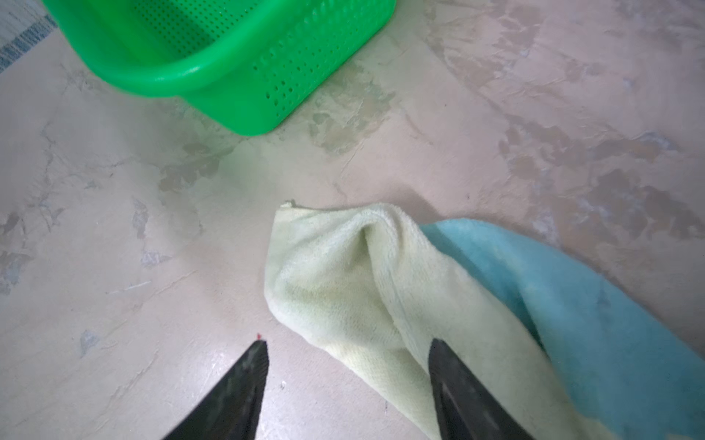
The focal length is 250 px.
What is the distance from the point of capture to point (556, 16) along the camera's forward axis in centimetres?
21.7

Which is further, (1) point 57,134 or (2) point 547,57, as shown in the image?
(1) point 57,134

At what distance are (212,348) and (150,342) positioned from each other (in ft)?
0.164

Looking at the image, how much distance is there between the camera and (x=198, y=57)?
0.119 meters

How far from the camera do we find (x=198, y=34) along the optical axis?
0.268 meters

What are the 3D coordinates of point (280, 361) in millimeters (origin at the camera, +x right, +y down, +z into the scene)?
(-45, 91, 166)

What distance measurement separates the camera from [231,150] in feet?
0.731

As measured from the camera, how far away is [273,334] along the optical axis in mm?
171

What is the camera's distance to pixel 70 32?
0.141 m

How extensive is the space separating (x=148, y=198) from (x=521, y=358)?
293 mm

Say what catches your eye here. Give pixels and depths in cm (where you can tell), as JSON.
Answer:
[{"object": "empty green basket", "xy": [183, 72], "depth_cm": 11.9}, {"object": "crumpled pale aqua-and-cream towel", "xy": [362, 290]}]

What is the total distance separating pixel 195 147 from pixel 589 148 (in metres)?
0.320

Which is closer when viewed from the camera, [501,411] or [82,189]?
[501,411]

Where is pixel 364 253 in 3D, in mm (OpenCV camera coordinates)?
(10, 21, 155)

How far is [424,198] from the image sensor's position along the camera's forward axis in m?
0.185

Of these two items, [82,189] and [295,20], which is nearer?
[295,20]

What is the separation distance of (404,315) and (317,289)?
0.052 meters

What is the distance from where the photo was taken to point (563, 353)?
12.1 cm
